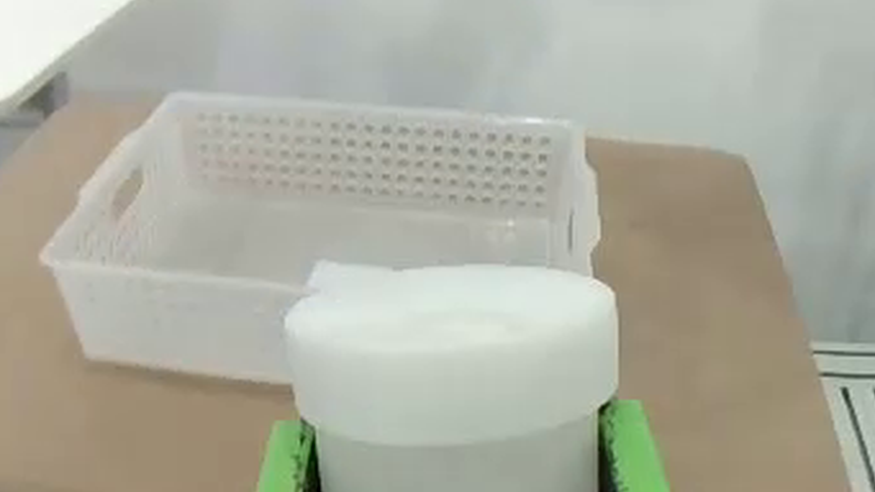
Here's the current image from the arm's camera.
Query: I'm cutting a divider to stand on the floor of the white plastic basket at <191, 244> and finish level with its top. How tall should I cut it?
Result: approx. 7.3 cm
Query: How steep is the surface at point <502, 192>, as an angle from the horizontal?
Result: approx. 88 deg
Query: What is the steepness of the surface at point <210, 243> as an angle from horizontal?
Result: approx. 1 deg
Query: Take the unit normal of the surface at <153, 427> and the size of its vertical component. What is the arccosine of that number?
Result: approx. 0 deg
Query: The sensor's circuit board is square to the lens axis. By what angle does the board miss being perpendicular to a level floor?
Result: approx. 34 deg
